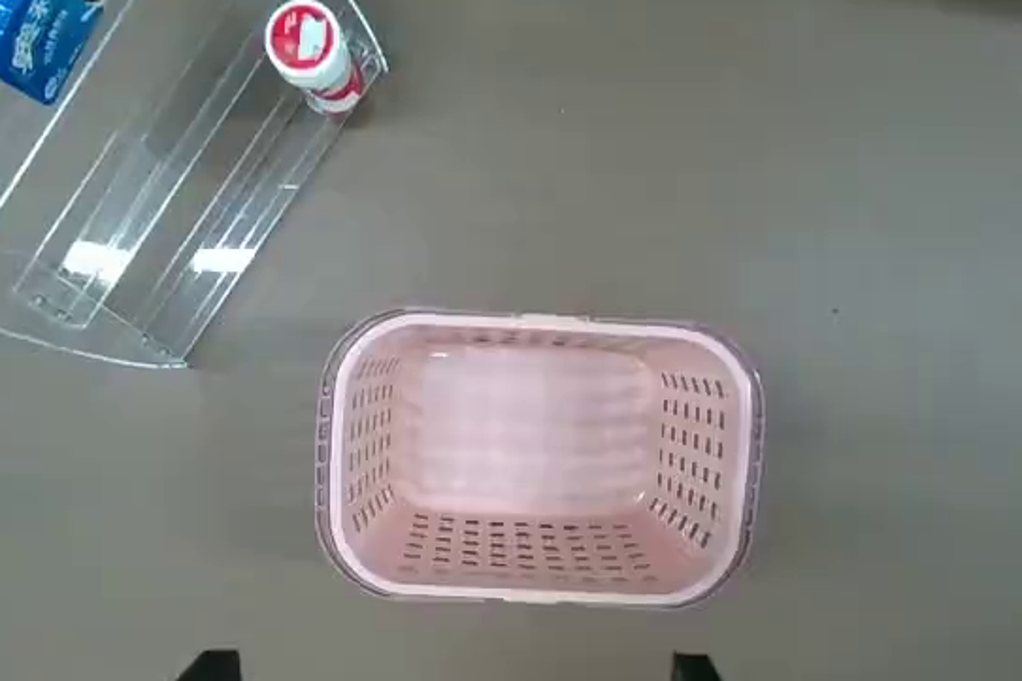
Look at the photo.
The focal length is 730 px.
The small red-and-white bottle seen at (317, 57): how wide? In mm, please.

53

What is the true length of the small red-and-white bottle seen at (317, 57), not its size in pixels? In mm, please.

86

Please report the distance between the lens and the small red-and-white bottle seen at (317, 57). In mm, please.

512

